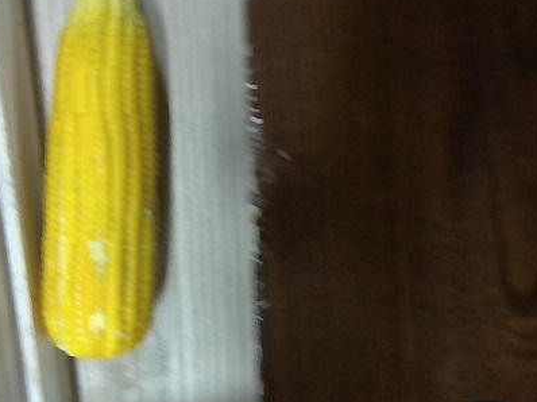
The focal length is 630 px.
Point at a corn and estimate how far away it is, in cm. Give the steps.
Position in the image: (101, 157)
Endpoints: (47, 149), (155, 152)
Span in pixels = √((155 - 47)² + (152 - 149)²) = 108 px
Real span ≈ 4.6 cm
Depth = focal length × real span / span in pixels = 630 × 4.6 / 108 = 26.8 cm
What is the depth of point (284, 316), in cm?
22.9
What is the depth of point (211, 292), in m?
0.310
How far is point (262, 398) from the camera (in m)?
0.234
